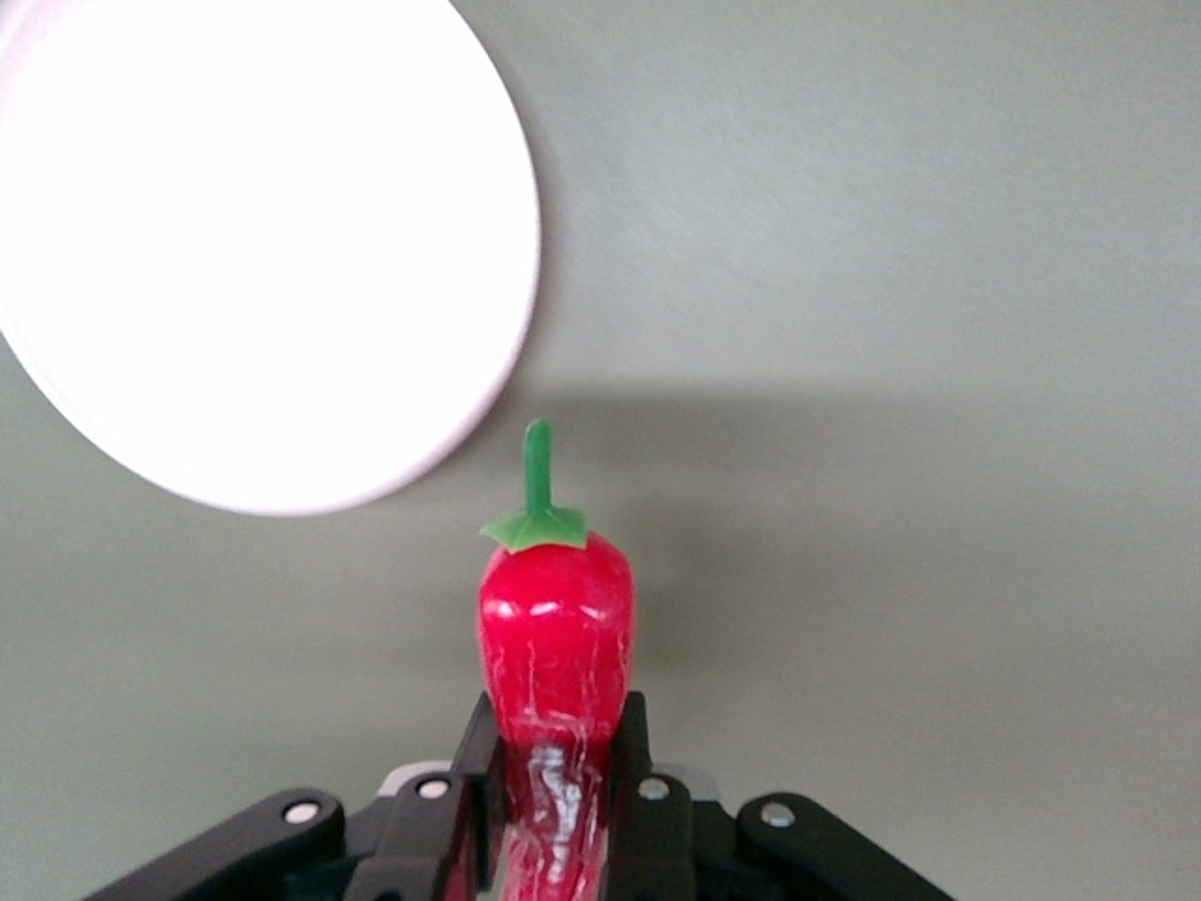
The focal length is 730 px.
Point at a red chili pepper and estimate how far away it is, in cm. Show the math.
Pixel: (556, 590)
Endpoints: (483, 660), (629, 660)
Span in pixels = 629 - 483 = 146 px
Real span: about 2.7 cm
Distance = focal length * real span / span in pixels = 730 * 2.7 / 146 = 13.5 cm
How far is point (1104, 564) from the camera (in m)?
0.27
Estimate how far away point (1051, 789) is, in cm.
28.8
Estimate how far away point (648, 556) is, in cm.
28.2
